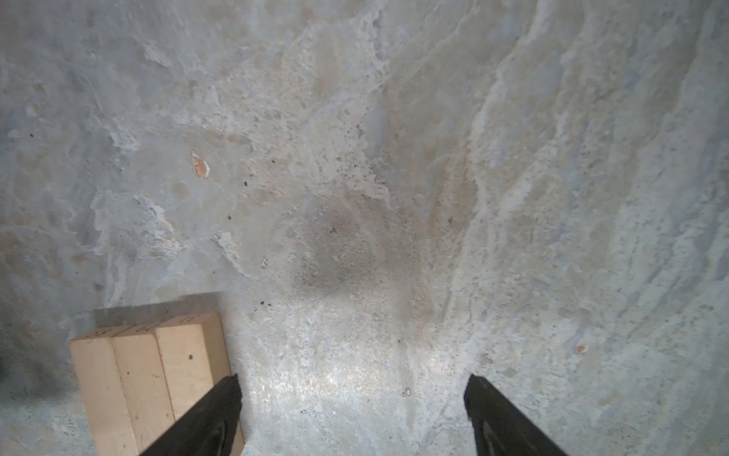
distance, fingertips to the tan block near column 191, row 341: 3.2 inches
